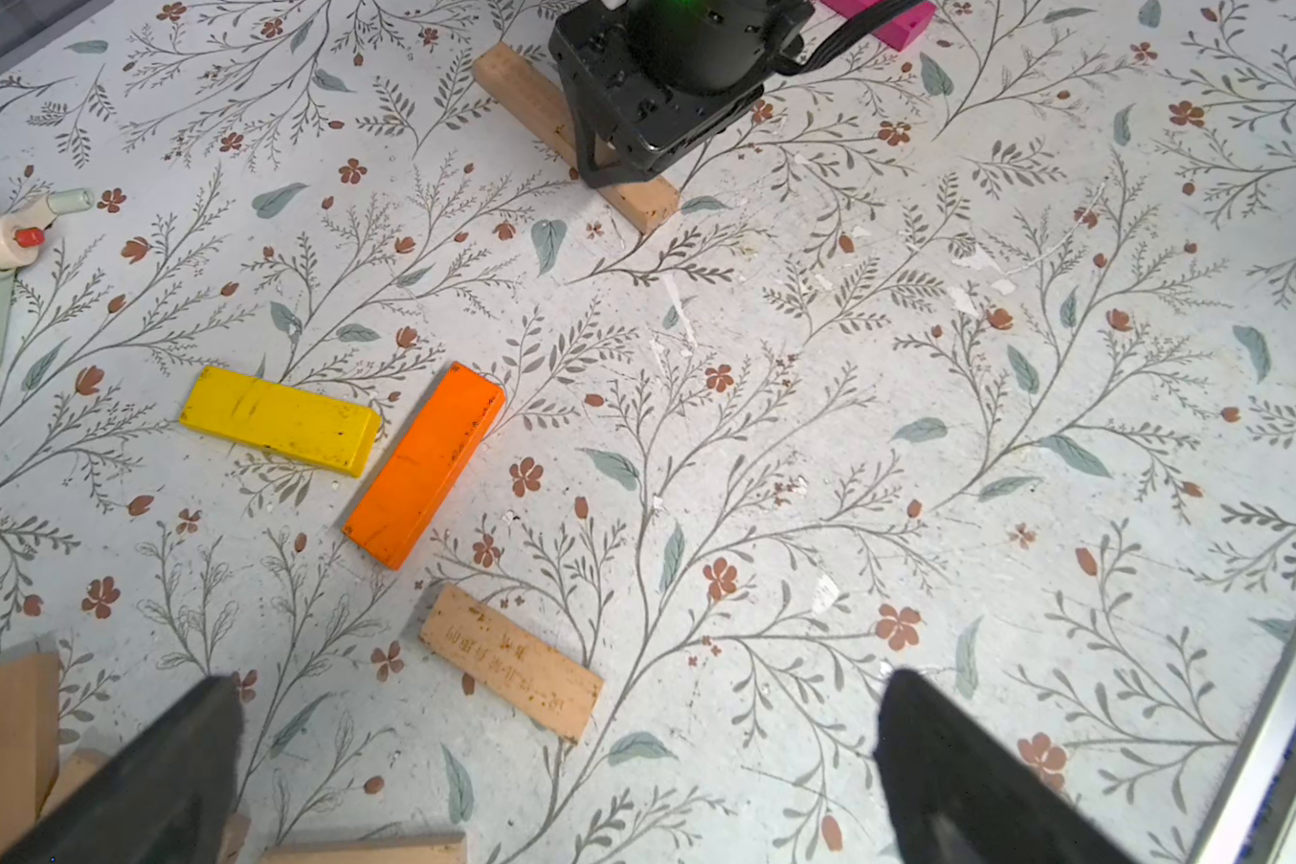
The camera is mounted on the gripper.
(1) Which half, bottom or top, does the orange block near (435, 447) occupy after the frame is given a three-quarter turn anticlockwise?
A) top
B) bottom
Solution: A
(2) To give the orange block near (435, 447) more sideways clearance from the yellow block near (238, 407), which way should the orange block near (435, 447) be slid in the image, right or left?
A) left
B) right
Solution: B
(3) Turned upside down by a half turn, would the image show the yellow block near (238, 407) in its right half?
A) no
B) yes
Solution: B
